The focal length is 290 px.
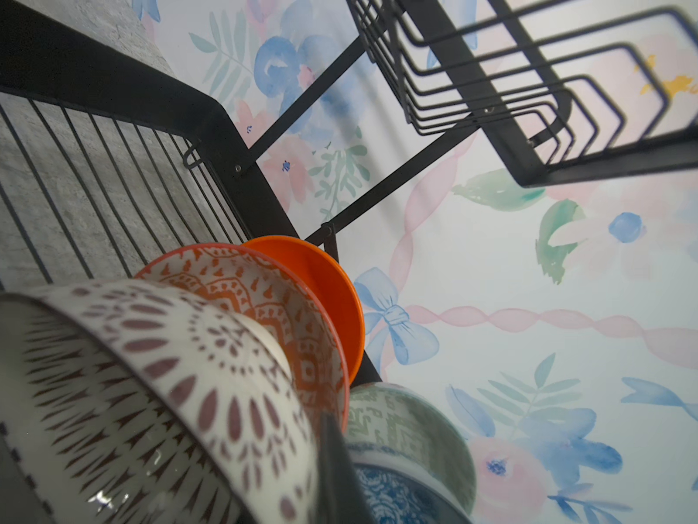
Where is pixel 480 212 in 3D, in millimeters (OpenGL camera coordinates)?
(149, 54, -370)

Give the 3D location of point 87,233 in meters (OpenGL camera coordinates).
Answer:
(-0.170, 0.018, -0.166)

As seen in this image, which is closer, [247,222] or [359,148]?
[247,222]

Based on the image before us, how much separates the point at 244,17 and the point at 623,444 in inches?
26.54

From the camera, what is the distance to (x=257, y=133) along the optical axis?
375mm

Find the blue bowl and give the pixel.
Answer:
(398,499)

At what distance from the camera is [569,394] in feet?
1.348

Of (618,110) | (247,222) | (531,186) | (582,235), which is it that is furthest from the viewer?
(582,235)

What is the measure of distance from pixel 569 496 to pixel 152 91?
0.655 m

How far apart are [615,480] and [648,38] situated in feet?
1.539

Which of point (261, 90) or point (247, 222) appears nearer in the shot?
point (247, 222)

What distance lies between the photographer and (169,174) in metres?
0.253

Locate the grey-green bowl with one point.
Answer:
[406,422]

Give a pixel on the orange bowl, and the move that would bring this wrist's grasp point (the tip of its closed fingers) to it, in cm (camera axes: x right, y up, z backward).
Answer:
(329, 280), offset (0.2, 3.9, -9.5)

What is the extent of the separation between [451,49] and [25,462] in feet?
0.977

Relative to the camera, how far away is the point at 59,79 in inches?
5.94

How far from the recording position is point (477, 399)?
43.1cm

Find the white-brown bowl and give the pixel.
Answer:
(125, 385)

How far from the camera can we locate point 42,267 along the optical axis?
135mm

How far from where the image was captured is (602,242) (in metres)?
0.362

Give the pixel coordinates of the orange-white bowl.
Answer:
(270, 295)

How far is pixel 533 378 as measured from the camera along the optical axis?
41.2cm
